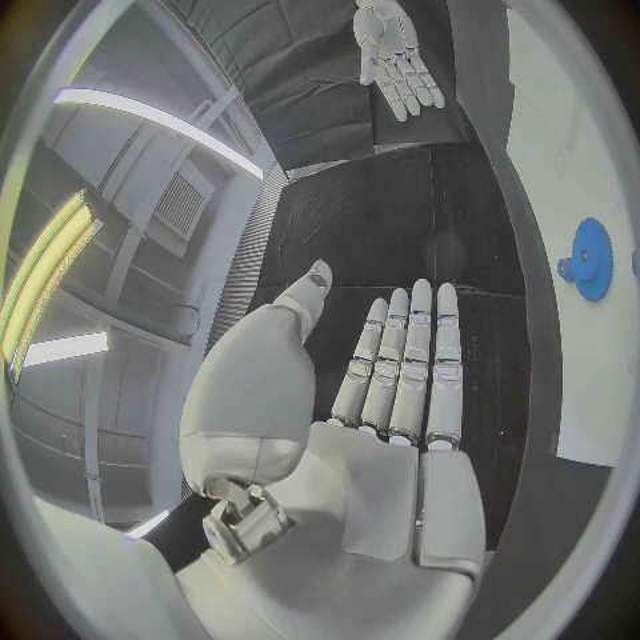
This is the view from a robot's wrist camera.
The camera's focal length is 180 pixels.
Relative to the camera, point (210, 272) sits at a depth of 5.2 feet.
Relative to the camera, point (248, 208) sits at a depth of 6.1 feet.
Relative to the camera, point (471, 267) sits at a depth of 2.0 feet.
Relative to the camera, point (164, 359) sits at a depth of 4.0 feet.
